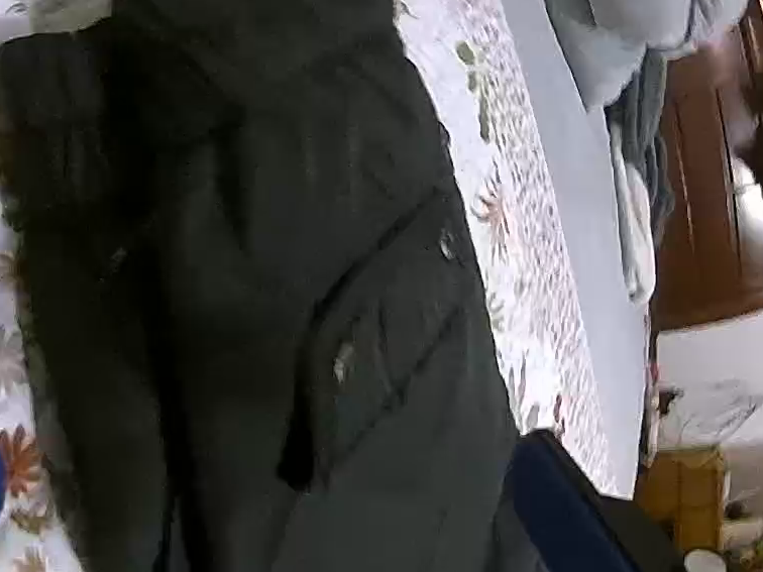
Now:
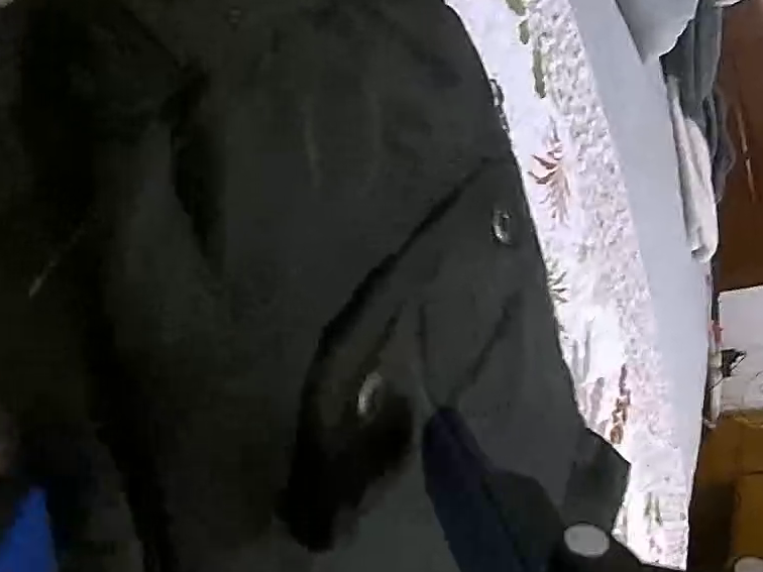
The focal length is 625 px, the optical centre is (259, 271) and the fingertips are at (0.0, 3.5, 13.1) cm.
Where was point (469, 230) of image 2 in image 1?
[421, 246]
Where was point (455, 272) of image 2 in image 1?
[409, 280]
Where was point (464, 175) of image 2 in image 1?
[418, 200]
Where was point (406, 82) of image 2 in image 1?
[377, 122]
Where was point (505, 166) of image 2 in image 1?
[450, 198]
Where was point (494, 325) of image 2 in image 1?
[438, 330]
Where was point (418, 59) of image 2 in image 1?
[387, 103]
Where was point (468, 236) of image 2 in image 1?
[420, 251]
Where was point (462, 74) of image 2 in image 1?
[419, 116]
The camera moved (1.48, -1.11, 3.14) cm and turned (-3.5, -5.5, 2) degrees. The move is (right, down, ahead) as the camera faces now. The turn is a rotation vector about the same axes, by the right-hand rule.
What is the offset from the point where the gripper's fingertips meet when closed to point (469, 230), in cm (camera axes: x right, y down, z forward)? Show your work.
In image 1: (421, 246)
Lens distortion: small
Corrected for the turn = (421, 246) rotated by (3.5, 5.5, -2) degrees = (486, 199)
Shift in y = 199 − 230 = -31 px
Pixels from centre = 199 − 271 = -72 px
Depth = (focal length × move down − pixels from centre × move ahead) / shift = (625 × (-1.11) − (-72) × 3.14) / (-31) = (-693.75 − (-226.08)) / (-31) = -467.67 / (-31) = 15.1 cm
Right of the camera ≈ 5.3 cm
Down from the camera ≈ -1.0 cm
Offset = (right, down, depth) − fingertips = (5.3, -1.0, 15.1) − (0.0, 3.5, 13.1) = (5.3, -4.5, 2.0) cm
Between the fingers? no
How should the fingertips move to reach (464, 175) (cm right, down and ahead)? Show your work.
In image 1: (418, 200)
Lens distortion: too large to triangulate
Depth ≈ 14.9 cm
Right of the camera ≈ 5.1 cm
Down from the camera ≈ -2.4 cm
Offset = (right, down, depth) − fingertips = (5.1, -2.4, 14.9) − (0.0, 3.5, 13.1) = (5.1, -5.9, 1.8) cm
Between the fingers? no
